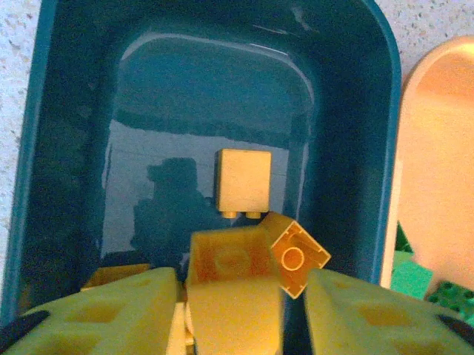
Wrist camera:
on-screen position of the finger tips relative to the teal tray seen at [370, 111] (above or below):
below
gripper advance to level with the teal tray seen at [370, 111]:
8.7 centimeters
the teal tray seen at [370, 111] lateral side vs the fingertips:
right
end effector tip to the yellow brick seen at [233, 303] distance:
1.6 centimeters
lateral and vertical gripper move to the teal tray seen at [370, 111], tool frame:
right 6.9 centimeters, up 3.4 centimeters
